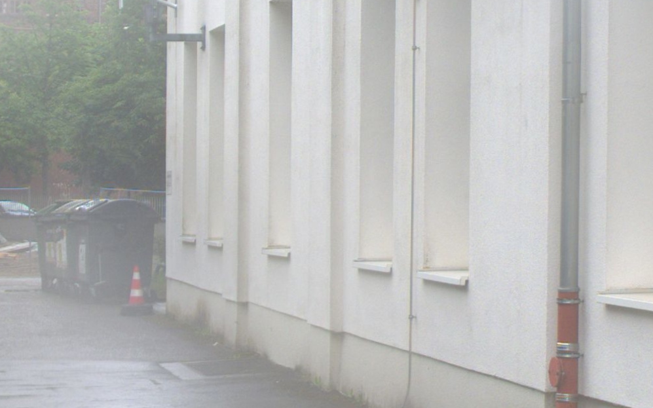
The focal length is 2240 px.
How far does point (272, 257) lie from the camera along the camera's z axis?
21.4 m

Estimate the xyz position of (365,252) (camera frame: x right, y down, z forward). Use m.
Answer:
(0.30, 0.37, 17.10)

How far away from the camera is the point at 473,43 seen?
1468 centimetres

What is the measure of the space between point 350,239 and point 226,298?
23.7 feet

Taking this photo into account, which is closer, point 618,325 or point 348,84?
point 618,325

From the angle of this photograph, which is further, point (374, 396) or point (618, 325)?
point (374, 396)

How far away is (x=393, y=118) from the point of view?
54.7ft

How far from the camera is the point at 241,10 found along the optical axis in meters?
23.3

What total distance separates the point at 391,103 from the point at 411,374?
222 centimetres

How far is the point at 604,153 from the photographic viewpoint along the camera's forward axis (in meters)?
11.8

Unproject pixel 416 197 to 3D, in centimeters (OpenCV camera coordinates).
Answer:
(61, -4, 1534)

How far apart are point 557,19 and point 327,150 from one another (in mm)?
6335

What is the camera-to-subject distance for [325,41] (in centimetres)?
1867

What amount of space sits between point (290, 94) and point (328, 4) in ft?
7.27

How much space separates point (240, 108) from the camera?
79.7 ft

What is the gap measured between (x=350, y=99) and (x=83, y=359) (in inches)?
193

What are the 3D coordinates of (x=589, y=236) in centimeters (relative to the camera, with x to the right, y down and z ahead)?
(138, 17, 1180)

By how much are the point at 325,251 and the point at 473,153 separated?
4076 millimetres

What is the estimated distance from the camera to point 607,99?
461 inches

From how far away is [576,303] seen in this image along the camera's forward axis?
1196 cm
